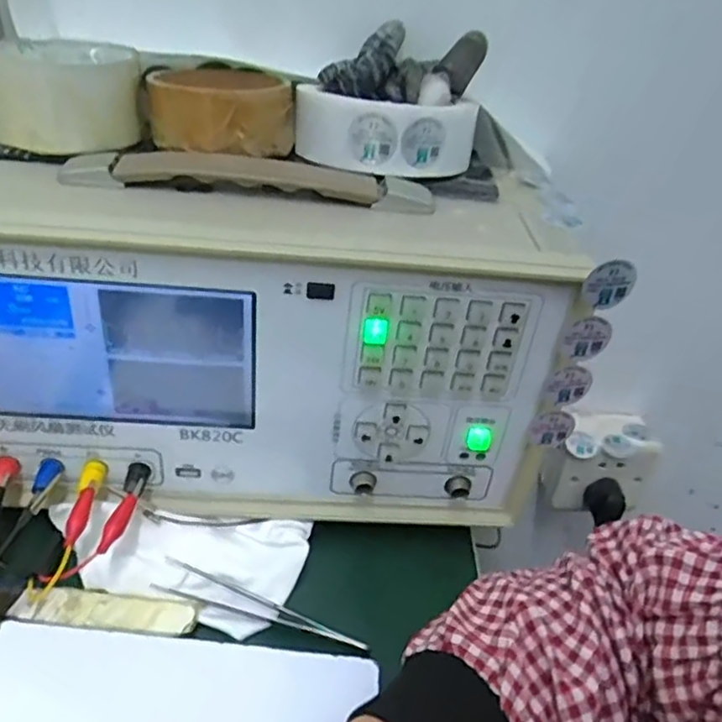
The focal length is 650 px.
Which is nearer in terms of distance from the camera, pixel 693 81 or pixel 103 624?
pixel 693 81

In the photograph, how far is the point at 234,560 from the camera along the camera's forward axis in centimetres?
37.9

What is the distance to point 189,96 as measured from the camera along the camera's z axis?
1.154 feet

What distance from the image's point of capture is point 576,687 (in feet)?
0.967

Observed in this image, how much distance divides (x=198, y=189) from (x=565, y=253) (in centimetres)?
19.3

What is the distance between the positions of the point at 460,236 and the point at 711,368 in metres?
0.372

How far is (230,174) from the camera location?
0.340m

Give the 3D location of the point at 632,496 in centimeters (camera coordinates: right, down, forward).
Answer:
(25.4, 12.7, 61.1)

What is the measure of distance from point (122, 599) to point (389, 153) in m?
0.285

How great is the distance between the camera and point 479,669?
0.296 metres

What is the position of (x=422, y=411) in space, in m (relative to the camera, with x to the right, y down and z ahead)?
(0.035, 0.029, 0.370)

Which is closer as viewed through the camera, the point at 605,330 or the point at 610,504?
the point at 605,330

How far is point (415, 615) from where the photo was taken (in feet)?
1.346

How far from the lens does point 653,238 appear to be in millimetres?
466

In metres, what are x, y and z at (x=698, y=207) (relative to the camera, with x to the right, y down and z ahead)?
(0.224, -0.102, 0.435)

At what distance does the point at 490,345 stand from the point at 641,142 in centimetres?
14.7

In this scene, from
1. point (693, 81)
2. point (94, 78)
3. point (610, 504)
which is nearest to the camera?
point (693, 81)

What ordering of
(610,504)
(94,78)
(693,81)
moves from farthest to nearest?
(610,504) > (94,78) > (693,81)

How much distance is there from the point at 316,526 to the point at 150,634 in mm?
113

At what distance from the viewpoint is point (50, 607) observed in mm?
353

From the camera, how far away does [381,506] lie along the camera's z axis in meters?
0.410

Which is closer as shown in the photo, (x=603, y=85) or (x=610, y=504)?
(x=603, y=85)

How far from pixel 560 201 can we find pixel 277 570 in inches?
10.75
